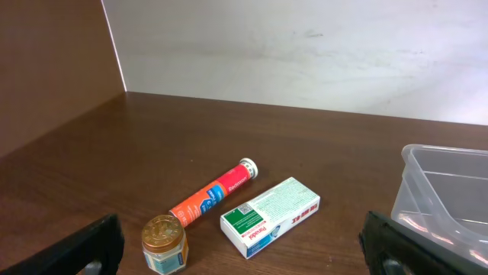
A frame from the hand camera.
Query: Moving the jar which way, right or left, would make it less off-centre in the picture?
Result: Right
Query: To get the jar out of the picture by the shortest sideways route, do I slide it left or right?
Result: Left
